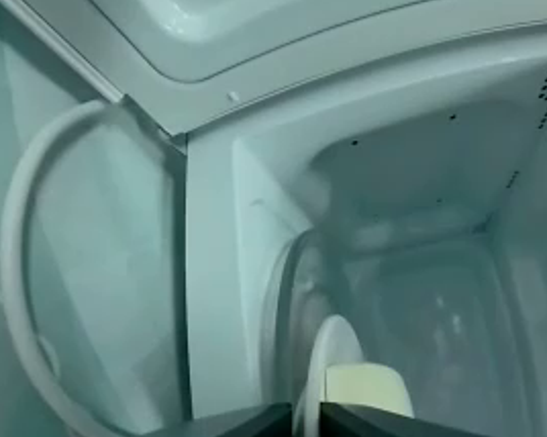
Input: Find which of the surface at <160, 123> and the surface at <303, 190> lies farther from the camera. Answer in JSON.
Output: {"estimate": "surface at <303, 190>"}
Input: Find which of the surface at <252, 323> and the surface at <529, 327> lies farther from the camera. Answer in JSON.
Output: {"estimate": "surface at <529, 327>"}
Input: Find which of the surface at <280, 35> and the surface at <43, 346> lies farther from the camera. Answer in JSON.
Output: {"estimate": "surface at <280, 35>"}
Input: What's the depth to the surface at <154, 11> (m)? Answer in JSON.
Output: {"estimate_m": 0.105}
